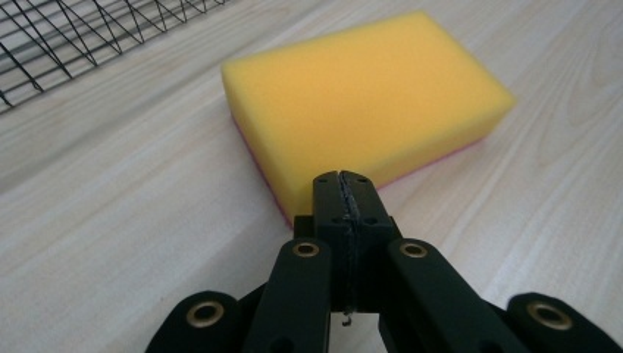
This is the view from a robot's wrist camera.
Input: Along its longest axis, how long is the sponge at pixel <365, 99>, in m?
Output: Approximately 0.115 meters.
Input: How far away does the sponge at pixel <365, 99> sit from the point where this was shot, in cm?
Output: It's 13.7 centimeters away.
